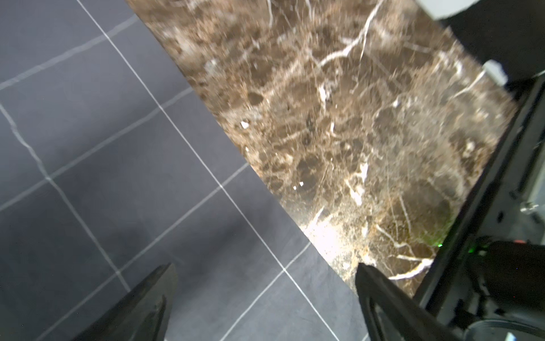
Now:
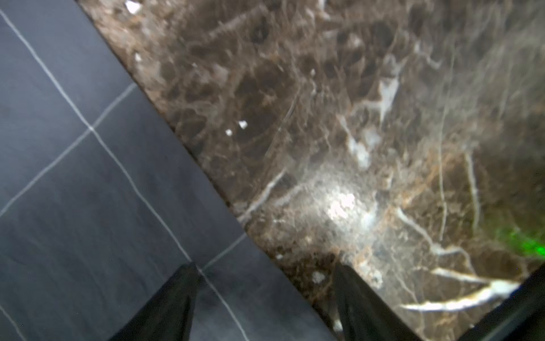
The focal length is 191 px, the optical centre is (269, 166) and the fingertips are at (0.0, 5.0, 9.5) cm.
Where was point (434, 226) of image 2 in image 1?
[393, 232]
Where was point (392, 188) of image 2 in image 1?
[372, 214]
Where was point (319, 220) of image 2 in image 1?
[342, 233]
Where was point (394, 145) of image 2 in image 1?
[370, 193]
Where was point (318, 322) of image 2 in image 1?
[350, 292]
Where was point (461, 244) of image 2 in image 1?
[406, 241]
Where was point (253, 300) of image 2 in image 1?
[316, 283]
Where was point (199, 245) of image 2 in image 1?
[286, 253]
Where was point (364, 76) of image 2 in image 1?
[353, 161]
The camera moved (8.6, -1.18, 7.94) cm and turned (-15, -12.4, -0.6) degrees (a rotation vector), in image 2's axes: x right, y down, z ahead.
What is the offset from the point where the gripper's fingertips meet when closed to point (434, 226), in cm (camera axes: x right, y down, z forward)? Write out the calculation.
Match in image 1: (393, 232)
Lens distortion: small, but non-square pixels can throw off triangulation
Estimated depth ≈ 9.7 cm
Right of the camera ≈ 8.4 cm
Down from the camera ≈ 2.8 cm
Offset = (right, down, depth) − fingertips = (8.4, 2.8, 9.7) − (0.0, 5.0, 9.5) = (8.4, -2.2, 0.2) cm
If I closed now, would that point be between the fingertips? no
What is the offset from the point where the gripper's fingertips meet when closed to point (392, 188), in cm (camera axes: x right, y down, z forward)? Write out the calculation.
Match in image 1: (372, 214)
Lens distortion: small, but non-square pixels can throw off triangulation
Estimated depth ≈ 9.7 cm
Right of the camera = (x − centre x) × depth ÷ focal length = (392 − 269) × 9.7 ÷ 191 = 6.2 cm
Down from the camera = (y − centre y) × depth ÷ focal length = (188 − 166) × 9.7 ÷ 191 = 1.1 cm
Offset = (right, down, depth) − fingertips = (6.2, 1.1, 9.7) − (0.0, 5.0, 9.5) = (6.2, -3.9, 0.2) cm
If I closed now, would that point be between the fingertips? no
